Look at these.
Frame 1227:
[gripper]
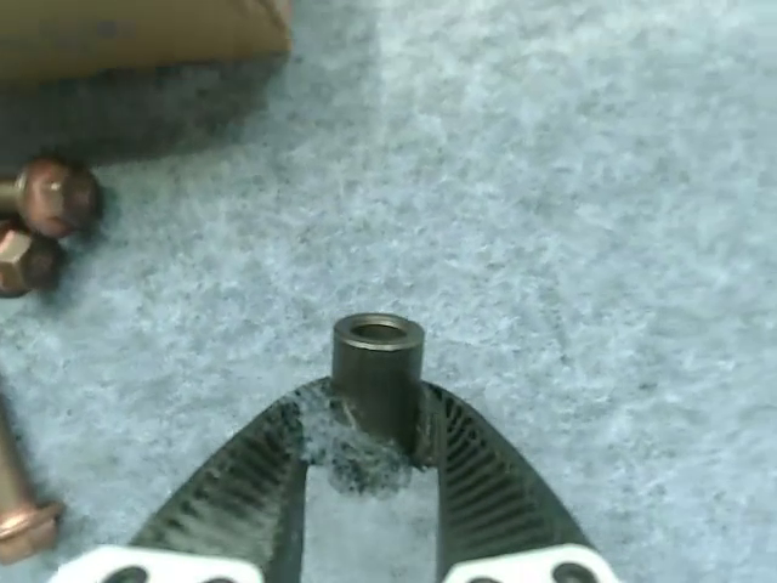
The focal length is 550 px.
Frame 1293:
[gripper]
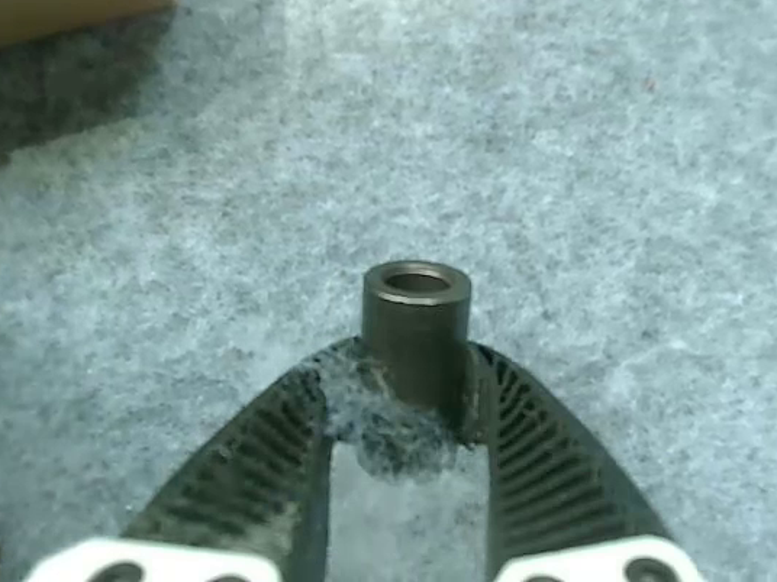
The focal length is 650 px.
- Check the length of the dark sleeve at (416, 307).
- 2.5 cm.
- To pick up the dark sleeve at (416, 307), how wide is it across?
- 1.7 cm.
